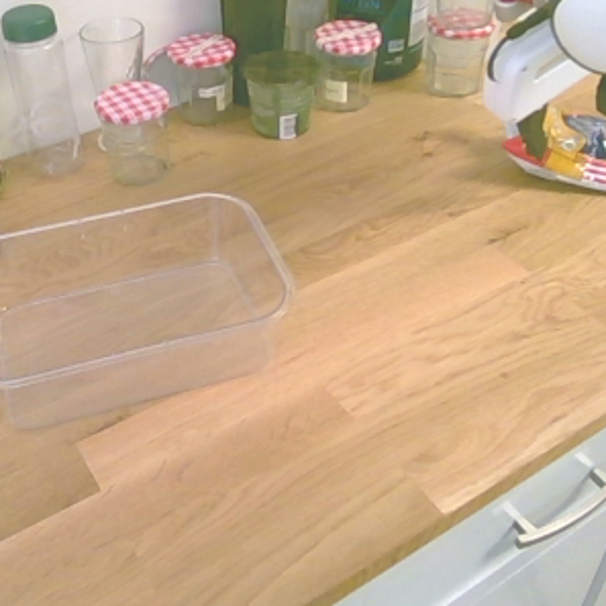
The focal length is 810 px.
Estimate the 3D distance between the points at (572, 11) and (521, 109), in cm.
18.7
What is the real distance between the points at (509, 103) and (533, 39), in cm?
5.4
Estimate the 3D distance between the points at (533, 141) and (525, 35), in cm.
14.8
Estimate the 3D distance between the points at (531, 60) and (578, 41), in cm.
13.6
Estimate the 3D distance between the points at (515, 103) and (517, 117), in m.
0.02
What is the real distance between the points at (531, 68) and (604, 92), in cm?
17.6
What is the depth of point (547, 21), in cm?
65.5
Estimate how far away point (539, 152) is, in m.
0.78
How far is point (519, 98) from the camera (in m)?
0.68
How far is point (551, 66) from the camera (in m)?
0.68
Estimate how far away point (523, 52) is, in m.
0.66
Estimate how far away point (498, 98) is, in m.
0.69
